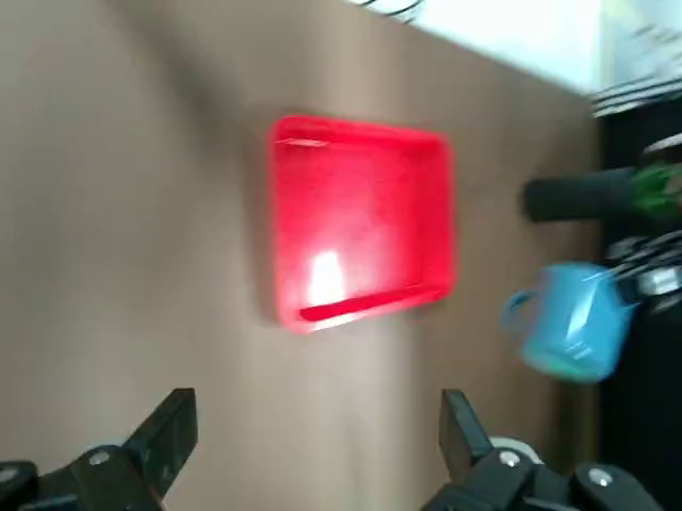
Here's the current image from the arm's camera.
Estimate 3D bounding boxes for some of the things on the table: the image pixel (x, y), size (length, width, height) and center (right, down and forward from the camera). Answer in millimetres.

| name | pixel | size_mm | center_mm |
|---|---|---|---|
| red plastic tray | [362, 212] | [298, 266, 46] | [45, -48, 595] |

